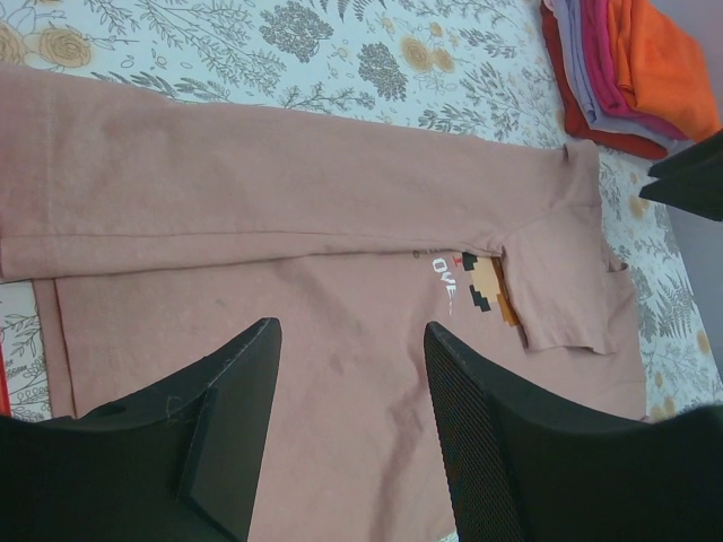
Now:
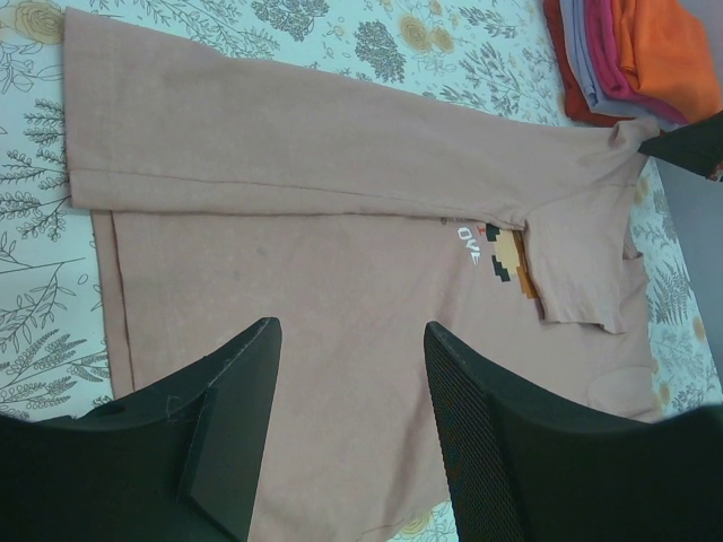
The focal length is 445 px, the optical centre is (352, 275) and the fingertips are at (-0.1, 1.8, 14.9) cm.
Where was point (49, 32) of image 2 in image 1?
[70, 56]
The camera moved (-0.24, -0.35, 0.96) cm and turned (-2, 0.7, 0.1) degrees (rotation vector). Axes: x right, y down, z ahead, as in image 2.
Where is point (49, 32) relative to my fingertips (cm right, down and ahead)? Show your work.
In image 1: (70, 56)
Lens distortion: small
Without the rotation = (70, 56) rotated by (2, -0.7, -0.1) degrees = (57, 35)
Shift in x = 57 - 49 = 8 px, too small to triangulate
Depth: about 25.3 cm
Right of the camera: about -17.5 cm
Down from the camera: about -14.0 cm
Offset = (right, down, depth) - fingertips = (-17.5, -14.0, 25.3) - (-0.1, 1.8, 14.9) = (-17.4, -15.8, 10.4) cm
Between the fingers? no
